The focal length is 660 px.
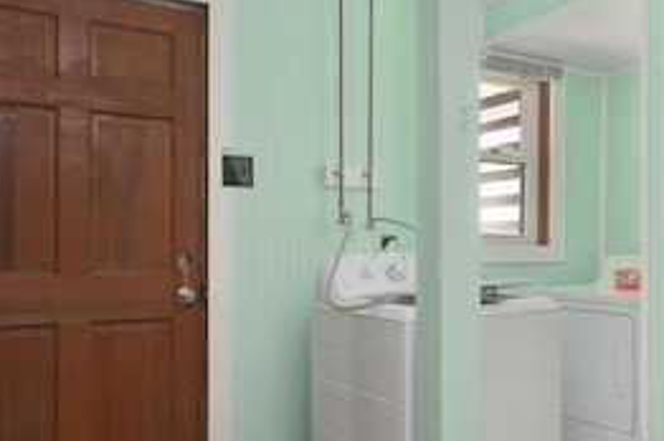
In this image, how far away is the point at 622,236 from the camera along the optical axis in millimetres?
3613

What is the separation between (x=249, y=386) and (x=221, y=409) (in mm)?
149

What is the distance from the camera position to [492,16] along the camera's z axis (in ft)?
11.1

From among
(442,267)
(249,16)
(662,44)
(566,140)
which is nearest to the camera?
(442,267)

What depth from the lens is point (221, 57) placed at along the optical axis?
8.91ft

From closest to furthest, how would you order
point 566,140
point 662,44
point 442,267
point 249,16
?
point 442,267 → point 662,44 → point 249,16 → point 566,140

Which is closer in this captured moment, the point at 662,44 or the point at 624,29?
the point at 662,44

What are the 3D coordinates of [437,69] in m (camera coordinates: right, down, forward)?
(0.31, -0.43, 1.91)

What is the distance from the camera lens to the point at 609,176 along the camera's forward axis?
3687mm

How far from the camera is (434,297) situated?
1890mm

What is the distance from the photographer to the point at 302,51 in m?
2.90

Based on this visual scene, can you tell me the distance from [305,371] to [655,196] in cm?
158

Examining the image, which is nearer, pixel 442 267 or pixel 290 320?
pixel 442 267

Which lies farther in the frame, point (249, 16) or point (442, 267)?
point (249, 16)

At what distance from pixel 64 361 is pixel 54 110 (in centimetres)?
89

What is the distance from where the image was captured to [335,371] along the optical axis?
2.46 meters

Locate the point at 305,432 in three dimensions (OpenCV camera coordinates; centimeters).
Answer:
(-10, 91, 283)

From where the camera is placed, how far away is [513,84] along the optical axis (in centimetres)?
366

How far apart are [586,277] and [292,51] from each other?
83.1 inches

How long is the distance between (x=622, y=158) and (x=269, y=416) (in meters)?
2.41

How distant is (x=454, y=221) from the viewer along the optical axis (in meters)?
1.90

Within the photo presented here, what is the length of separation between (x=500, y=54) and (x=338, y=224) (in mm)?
1324

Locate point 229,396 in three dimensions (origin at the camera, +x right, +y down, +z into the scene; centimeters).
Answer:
(-39, 70, 266)
